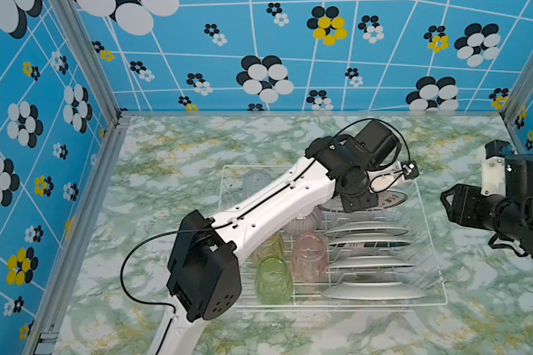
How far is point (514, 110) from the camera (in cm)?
121.1
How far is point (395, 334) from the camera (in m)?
0.837
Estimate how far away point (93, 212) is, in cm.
104.4
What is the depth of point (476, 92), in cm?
120.5
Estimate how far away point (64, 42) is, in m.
1.015
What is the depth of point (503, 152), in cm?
66.4
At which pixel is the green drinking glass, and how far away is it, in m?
(272, 289), 0.795 m
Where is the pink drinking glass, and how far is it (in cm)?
(304, 261), 82.2 cm
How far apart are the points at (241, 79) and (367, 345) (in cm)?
74.7
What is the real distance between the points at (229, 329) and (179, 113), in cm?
66.0
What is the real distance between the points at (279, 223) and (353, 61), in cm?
69.3
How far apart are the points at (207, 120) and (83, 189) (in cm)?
38.4
